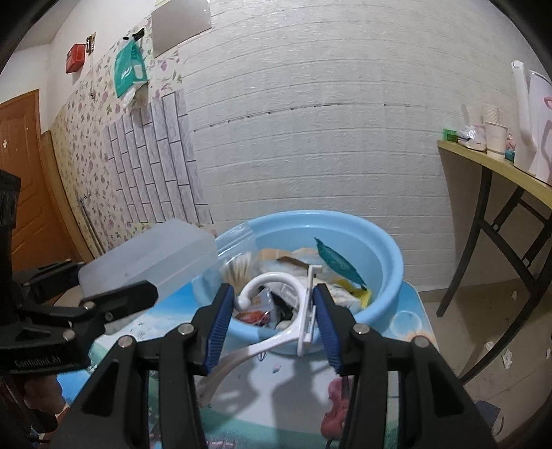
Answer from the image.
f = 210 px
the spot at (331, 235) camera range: 32.9cm.
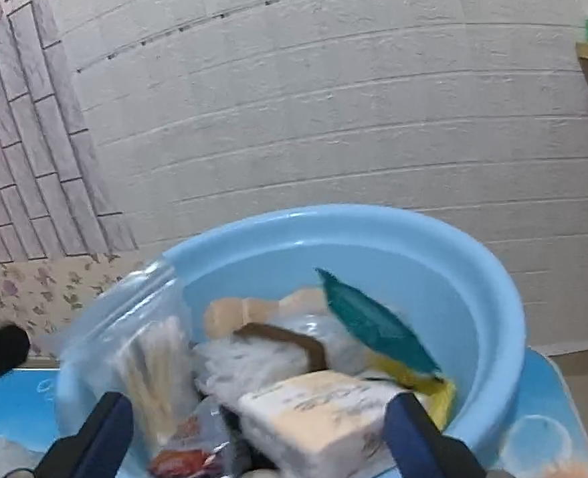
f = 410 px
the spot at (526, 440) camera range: 19.9cm.
